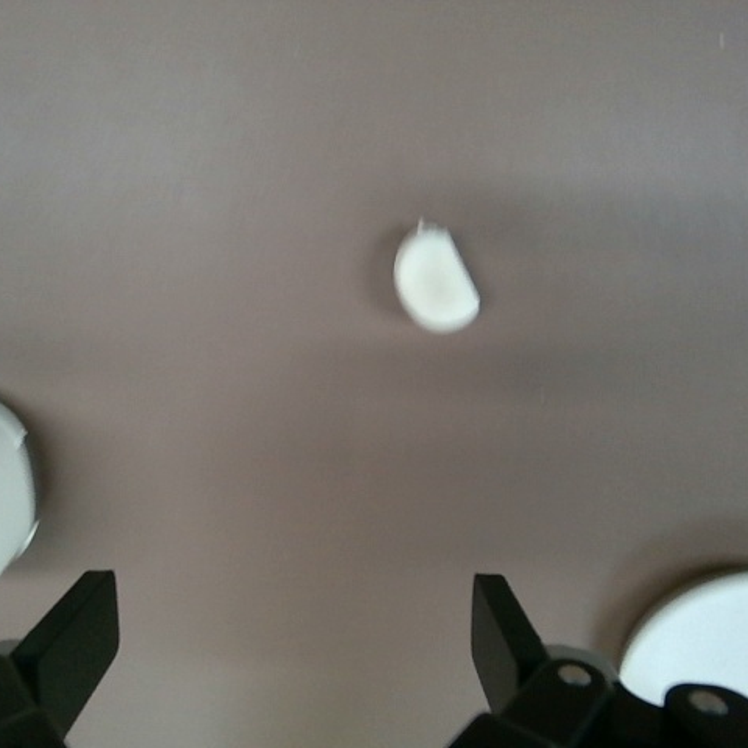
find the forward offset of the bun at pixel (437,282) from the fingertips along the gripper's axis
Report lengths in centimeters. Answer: 21.9
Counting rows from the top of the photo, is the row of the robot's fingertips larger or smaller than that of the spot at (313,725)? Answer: Smaller.
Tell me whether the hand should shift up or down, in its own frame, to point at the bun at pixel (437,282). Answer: up
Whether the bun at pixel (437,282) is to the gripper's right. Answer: Yes.
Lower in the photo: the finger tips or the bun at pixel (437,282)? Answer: The finger tips.
